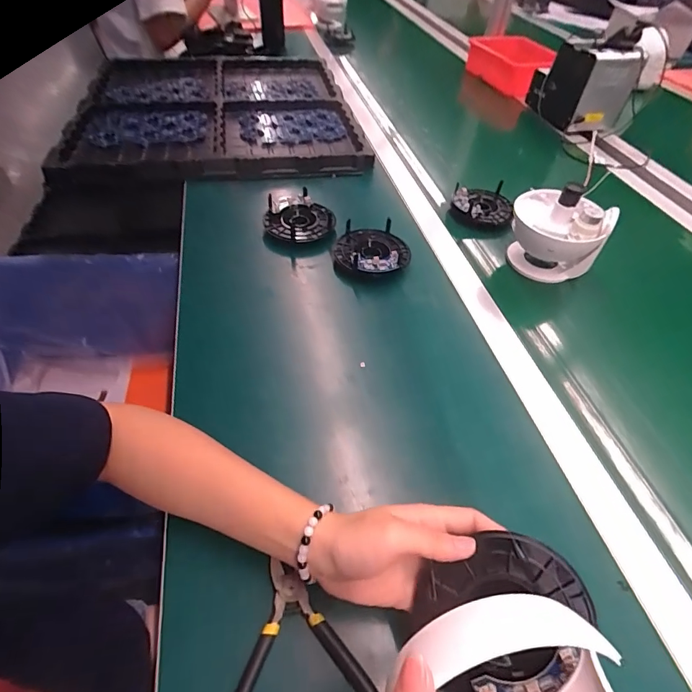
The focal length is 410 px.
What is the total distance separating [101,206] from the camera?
120.1 centimetres

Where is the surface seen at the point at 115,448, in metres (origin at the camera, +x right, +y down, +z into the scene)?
(-0.175, 0.078, 0.309)

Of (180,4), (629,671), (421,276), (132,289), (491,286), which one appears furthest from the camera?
(180,4)

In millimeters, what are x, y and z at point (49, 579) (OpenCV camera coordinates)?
(-504, 397, 693)

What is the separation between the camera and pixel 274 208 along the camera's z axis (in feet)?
1.957

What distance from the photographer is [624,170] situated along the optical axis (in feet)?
2.714

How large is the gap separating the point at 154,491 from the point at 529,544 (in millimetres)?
265

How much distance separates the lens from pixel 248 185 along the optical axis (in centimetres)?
69.2

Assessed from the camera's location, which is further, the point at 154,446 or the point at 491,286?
the point at 491,286

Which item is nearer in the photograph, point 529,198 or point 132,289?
point 529,198

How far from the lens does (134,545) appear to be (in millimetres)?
742

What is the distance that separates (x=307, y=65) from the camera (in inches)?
42.59

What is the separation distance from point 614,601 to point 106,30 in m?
1.749

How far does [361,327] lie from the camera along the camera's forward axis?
1.556 feet

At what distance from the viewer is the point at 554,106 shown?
0.970 meters

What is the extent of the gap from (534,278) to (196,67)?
36.08 inches

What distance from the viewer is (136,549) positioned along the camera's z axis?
74.3 cm

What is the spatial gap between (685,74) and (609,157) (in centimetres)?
81.0

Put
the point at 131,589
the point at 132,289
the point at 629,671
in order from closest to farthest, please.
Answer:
the point at 629,671 < the point at 131,589 < the point at 132,289

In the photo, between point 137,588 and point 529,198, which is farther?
point 137,588

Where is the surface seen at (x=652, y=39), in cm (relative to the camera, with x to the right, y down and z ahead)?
(81.1, -81.1, 108.1)

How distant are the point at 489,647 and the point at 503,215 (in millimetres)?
617

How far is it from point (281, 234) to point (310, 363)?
0.762 feet
